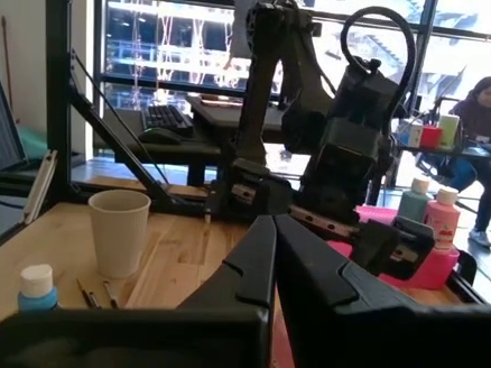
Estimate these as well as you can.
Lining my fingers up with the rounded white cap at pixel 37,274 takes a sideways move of 8.1 in to the left.
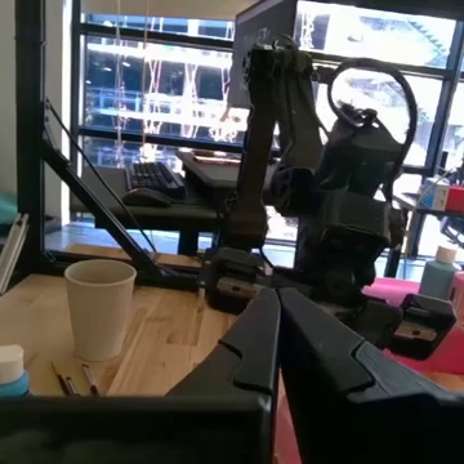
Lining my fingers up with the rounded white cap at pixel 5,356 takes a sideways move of 8.1 in to the left.
